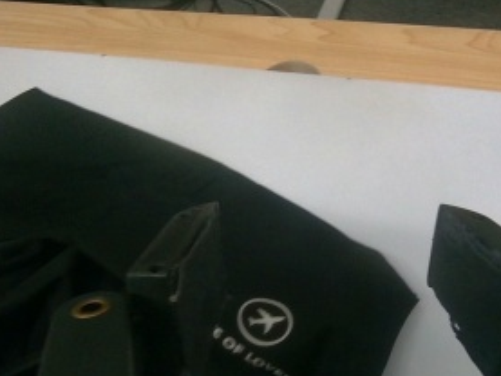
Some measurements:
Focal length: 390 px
[request] Give me the range from the camera to the black cloth located at (46, 190). In centimeters, please. Just the number.
[reply] 23.6
[request] The small white logo located at (264, 317): how wide, in centimeters? Just the number.
[reply] 2.4
[request] Next, the distance between the black cloth located at (46, 190) and the small white logo located at (264, 317). In centimeters, please. Just the number.
[reply] 16.1
